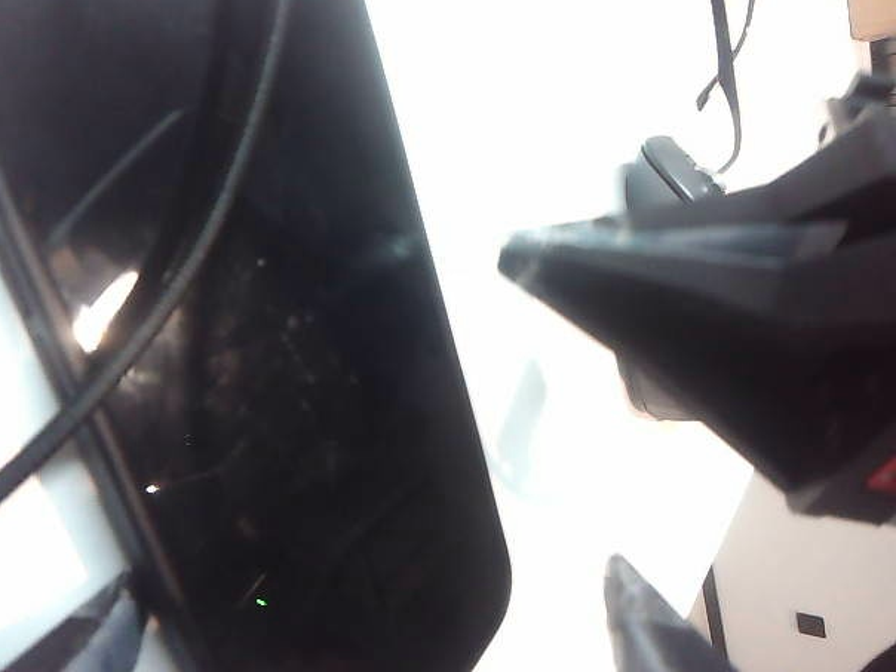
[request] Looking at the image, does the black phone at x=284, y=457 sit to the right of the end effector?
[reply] no
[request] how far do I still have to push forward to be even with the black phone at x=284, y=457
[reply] Still 30 mm.
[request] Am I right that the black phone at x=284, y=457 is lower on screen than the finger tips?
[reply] No.
